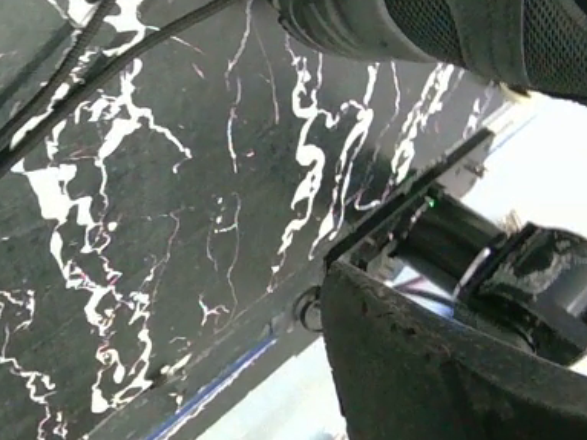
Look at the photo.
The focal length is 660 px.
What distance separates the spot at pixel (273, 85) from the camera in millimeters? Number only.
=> 291
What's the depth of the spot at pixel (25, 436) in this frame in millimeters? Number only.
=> 301
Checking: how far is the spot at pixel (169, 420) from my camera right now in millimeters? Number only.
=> 425
